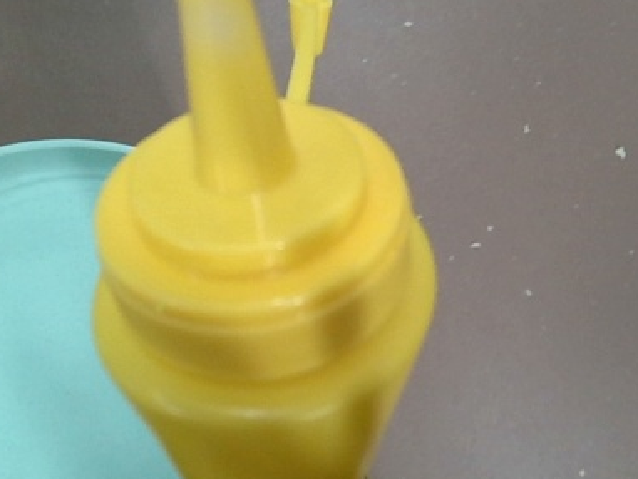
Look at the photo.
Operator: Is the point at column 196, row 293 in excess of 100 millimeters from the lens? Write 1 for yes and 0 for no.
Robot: 0
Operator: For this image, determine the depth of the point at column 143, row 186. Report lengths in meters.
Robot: 0.087 meters
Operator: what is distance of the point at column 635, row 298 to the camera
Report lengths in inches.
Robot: 11.7 inches
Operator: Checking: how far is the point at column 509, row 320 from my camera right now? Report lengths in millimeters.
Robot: 295 millimeters
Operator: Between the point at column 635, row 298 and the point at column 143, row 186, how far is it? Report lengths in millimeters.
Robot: 276 millimeters
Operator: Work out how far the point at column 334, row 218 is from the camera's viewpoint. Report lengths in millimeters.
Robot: 84 millimeters
